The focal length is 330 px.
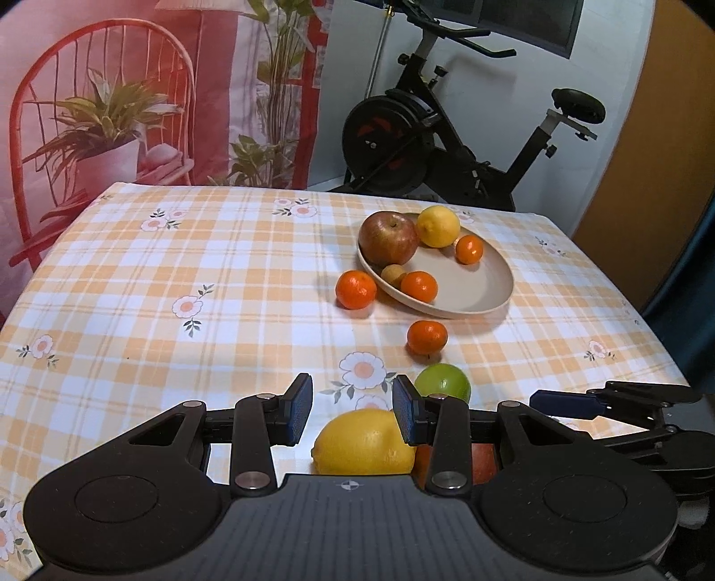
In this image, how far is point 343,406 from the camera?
0.25 metres

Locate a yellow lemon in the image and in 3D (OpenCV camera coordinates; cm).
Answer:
[364, 442], at (0.8, 8.1, 18.2)

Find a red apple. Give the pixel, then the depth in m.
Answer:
(387, 237), 0.341 m

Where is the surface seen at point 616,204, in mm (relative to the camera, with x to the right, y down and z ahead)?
(715, -264, 655)

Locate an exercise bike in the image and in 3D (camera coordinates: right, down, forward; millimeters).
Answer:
(447, 133), at (386, -673, 1169)

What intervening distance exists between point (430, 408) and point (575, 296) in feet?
1.44

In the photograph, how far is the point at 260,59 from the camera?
2.124 ft

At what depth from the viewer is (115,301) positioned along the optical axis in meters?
0.28

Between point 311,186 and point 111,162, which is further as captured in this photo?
point 311,186

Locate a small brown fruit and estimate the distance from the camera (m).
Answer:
[394, 275], 0.342 m

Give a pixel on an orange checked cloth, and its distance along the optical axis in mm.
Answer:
(178,276), 325 mm

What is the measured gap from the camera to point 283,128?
2.852 feet

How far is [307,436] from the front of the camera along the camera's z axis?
227 mm

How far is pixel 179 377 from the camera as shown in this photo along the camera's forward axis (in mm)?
241

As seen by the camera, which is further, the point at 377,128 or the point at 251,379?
the point at 377,128

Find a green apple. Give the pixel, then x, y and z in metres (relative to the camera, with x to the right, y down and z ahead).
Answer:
(443, 384), at (0.068, 0.059, 0.231)

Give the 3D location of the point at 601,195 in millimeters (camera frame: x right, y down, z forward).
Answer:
(677, -290, 680)

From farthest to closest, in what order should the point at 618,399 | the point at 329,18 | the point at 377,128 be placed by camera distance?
the point at 377,128, the point at 329,18, the point at 618,399

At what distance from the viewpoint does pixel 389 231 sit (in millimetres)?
343

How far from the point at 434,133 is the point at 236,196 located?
108.2 cm

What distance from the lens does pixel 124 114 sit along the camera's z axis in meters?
0.43

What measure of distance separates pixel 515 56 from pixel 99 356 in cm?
164.6

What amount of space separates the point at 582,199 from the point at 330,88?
1.24 meters
